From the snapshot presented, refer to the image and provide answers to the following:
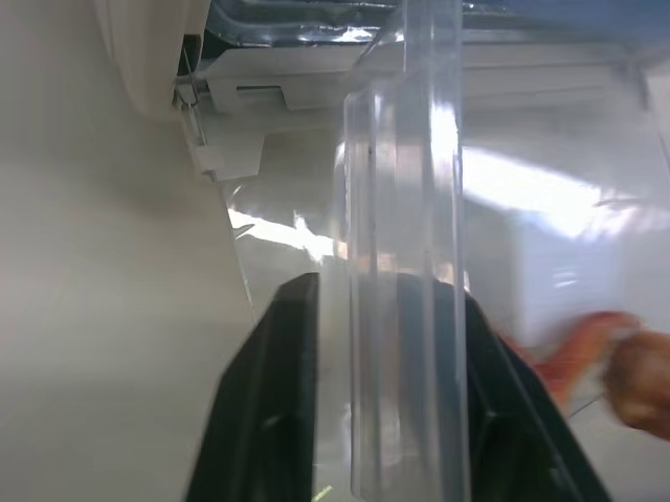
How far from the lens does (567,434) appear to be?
0.217 feet

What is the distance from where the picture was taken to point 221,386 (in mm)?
67

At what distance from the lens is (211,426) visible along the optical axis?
6.3 centimetres

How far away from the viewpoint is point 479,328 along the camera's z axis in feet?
0.24

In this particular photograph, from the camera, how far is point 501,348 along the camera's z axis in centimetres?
6.9

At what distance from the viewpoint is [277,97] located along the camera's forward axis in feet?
0.43
